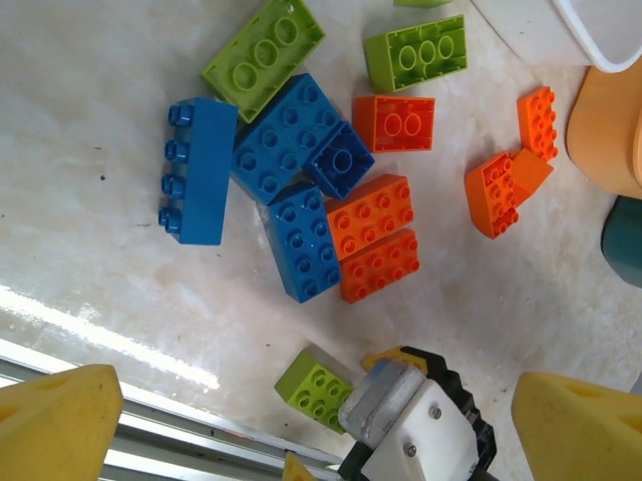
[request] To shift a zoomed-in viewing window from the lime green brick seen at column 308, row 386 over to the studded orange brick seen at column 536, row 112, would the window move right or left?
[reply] right
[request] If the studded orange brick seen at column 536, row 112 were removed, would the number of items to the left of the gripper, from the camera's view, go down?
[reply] no
